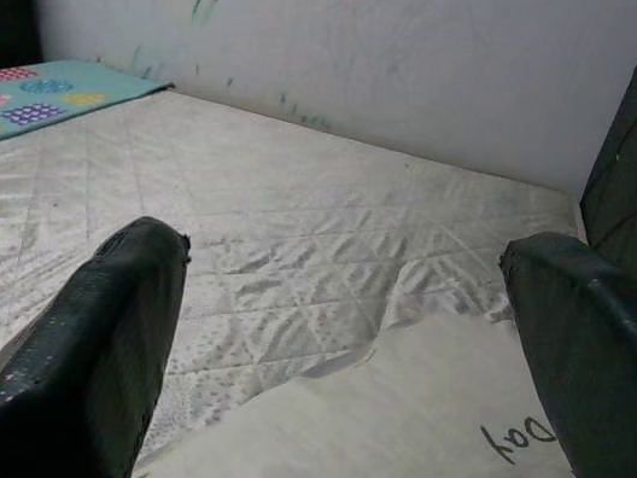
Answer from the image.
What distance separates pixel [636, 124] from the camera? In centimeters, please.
Depth: 90.1 centimeters.
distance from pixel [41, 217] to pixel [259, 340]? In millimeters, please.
Just about 465 millimeters.
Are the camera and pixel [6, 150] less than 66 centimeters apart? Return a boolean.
False
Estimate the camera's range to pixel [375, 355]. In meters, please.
The depth is 0.461 meters.
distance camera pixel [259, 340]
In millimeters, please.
654 millimeters, roughly.
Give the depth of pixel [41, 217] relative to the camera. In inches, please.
Around 32.7 inches.
